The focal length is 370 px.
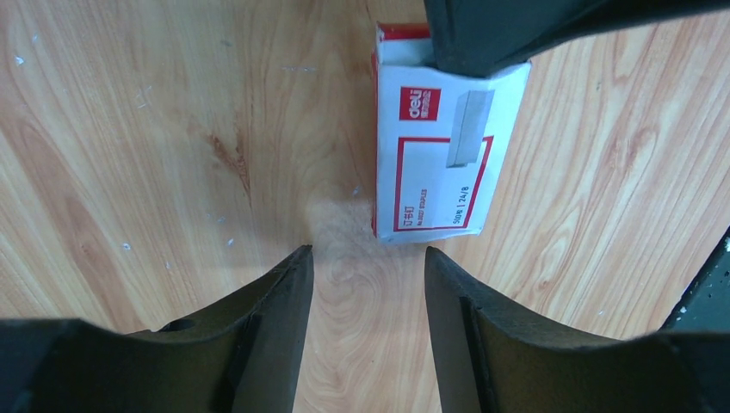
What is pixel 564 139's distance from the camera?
5.16 inches

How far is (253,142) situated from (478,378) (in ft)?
0.32

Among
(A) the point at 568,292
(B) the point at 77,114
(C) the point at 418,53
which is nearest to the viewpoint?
(C) the point at 418,53

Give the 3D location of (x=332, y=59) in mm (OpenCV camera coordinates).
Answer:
(-12, -45, 111)

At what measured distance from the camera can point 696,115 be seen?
0.423 ft

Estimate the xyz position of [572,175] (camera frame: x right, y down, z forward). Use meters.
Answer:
(0.075, -0.013, 0.139)

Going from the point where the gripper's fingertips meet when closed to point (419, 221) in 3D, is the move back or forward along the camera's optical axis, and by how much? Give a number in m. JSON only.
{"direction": "back", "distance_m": 0.021}

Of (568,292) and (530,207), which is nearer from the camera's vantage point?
(530,207)

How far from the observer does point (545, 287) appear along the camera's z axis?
0.17m

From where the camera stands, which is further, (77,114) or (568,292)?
(568,292)

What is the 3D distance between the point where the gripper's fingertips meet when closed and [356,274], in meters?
0.02

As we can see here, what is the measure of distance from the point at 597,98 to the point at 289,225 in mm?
118

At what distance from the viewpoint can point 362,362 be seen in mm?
195

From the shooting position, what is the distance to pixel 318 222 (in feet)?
0.47

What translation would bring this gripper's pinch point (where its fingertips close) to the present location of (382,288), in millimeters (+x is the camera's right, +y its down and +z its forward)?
(6, 18, 16)

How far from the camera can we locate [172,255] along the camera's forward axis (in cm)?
14.8

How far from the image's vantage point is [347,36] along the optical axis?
108 mm

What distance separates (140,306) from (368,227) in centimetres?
10.8

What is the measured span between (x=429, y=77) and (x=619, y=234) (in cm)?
12.1

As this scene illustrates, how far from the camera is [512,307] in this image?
0.09m

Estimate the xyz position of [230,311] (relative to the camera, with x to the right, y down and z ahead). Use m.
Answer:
(-0.031, 0.022, 0.082)

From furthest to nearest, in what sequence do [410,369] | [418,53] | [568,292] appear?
1. [410,369]
2. [568,292]
3. [418,53]

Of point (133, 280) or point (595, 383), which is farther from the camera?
point (133, 280)

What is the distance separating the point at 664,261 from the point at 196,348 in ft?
0.64

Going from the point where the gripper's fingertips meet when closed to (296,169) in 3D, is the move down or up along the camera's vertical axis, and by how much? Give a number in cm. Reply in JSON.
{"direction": "up", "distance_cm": 3.2}

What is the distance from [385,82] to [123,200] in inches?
4.15

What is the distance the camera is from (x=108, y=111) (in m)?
0.12
